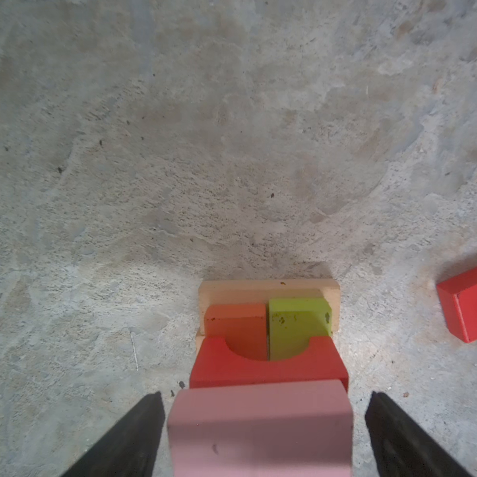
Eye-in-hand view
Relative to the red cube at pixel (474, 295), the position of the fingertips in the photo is lower.
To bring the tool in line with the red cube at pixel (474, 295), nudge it right.
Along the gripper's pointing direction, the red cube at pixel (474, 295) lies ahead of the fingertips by 5 cm.
